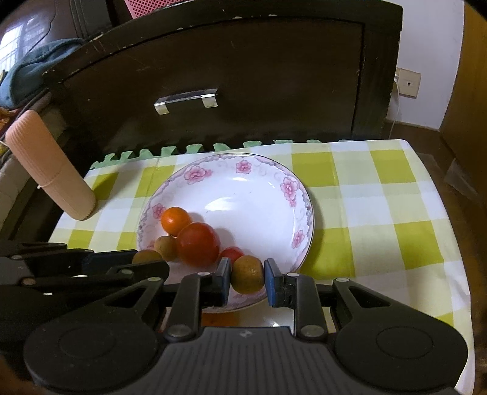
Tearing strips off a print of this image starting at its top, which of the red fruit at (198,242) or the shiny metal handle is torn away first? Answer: The shiny metal handle
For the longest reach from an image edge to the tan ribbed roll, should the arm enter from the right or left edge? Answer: Right
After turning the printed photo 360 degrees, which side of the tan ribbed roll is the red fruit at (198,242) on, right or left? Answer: Right
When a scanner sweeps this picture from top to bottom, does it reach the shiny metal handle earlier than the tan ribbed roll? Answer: Yes
